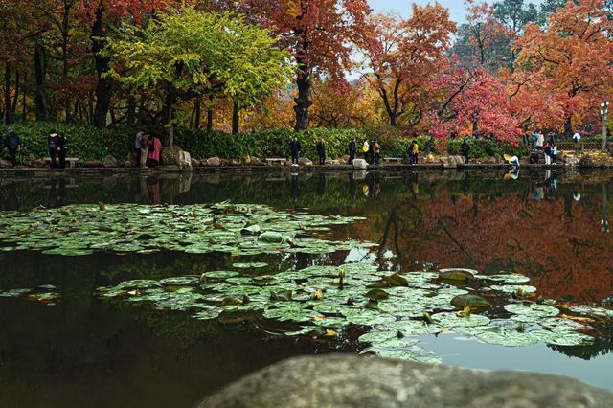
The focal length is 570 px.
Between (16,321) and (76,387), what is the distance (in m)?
1.56

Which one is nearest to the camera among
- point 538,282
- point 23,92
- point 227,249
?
point 538,282

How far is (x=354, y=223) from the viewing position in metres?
10.4

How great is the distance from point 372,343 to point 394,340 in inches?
6.7

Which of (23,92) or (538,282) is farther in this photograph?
(23,92)

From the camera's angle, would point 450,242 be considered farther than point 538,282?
Yes

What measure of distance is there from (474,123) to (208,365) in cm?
3400

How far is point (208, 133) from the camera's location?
26984 millimetres

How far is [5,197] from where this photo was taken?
1366 cm

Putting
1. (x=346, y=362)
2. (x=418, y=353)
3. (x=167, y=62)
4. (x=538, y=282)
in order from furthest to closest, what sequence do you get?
(x=167, y=62) > (x=538, y=282) > (x=418, y=353) > (x=346, y=362)

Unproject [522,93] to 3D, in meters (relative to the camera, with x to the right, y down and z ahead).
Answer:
(13.12, -6.72, 34.88)

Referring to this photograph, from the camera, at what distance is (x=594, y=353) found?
4172mm

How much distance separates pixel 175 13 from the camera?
23.6 meters

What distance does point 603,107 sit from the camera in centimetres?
3566

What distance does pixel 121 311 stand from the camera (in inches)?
199

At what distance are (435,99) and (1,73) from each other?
2460 centimetres

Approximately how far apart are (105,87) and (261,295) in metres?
22.3

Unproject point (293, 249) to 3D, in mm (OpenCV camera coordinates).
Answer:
(-172, 604, 7625)

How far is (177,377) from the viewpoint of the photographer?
3.70 metres

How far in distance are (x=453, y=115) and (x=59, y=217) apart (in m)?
26.2

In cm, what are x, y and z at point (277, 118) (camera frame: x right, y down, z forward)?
(-184, -540, 3619)

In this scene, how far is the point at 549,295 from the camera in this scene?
18.6 feet

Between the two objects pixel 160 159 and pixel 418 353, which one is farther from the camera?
pixel 160 159
